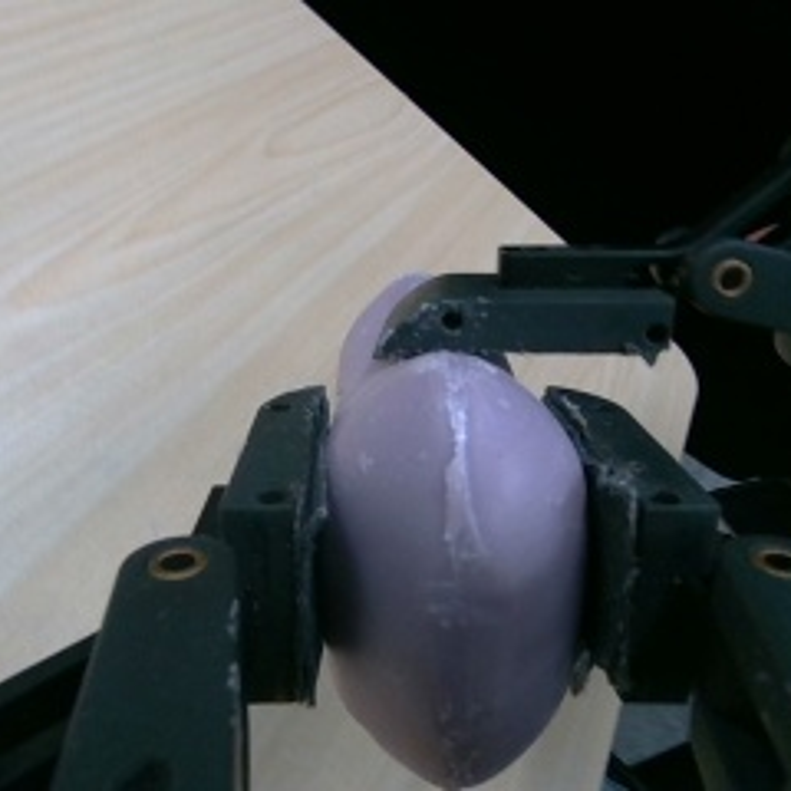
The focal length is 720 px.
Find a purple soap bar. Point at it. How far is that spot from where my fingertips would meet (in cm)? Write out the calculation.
Where the fingertips would meet: pixel (440, 443), depth ≈ 11.4 cm
Purple soap bar: pixel (453, 535), depth ≈ 7.1 cm
Forward = object depth - fingertip depth = 7.1 - 11.4 = -4.3 cm
Right of the fingertips ≈ -0.2 cm
Down from the fingertips ≈ 0.6 cm
Straight-line distance = sqrt(forward^2 + right^2 + down^2) = sqrt((-4.3)^2 + (-0.2)^2 + 0.6^2) = 4.3 cm
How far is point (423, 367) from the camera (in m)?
0.084
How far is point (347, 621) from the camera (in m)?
0.080
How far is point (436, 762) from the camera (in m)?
0.077
